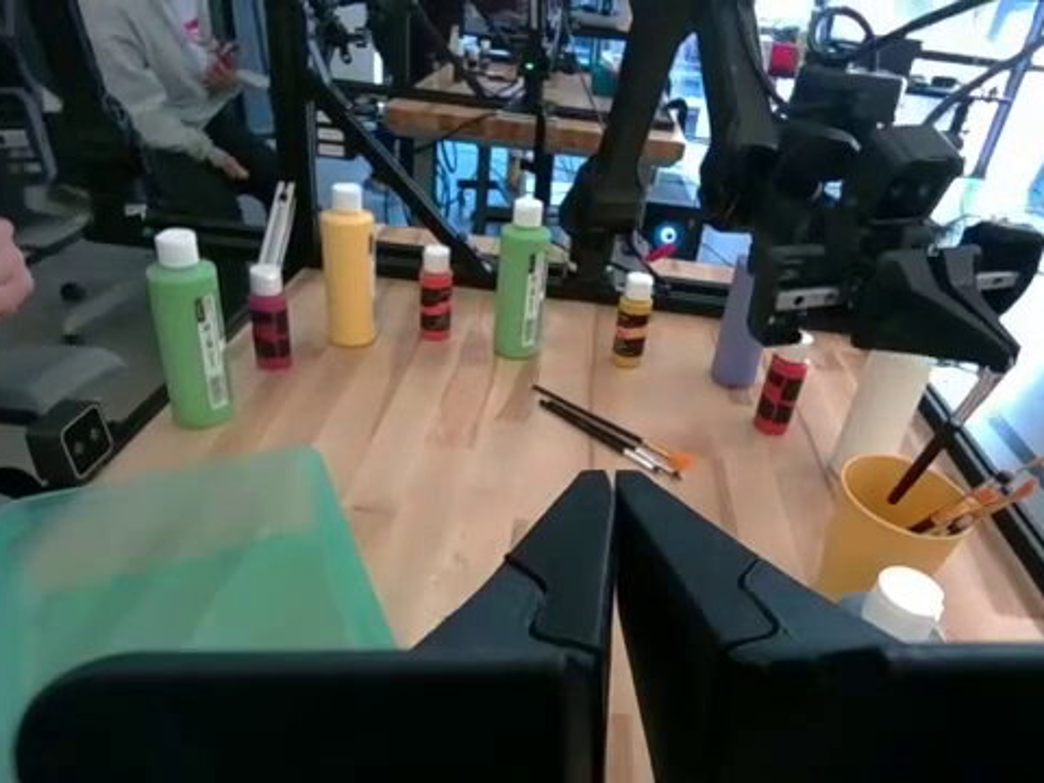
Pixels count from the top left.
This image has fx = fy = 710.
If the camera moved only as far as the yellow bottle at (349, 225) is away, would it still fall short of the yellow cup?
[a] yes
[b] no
[b] no
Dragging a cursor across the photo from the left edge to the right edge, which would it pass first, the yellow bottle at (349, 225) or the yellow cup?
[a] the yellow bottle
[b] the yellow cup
[a] the yellow bottle
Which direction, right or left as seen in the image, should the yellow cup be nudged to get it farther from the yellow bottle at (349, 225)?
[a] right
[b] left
[a] right
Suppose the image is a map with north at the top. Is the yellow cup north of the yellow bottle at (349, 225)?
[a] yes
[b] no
[b] no
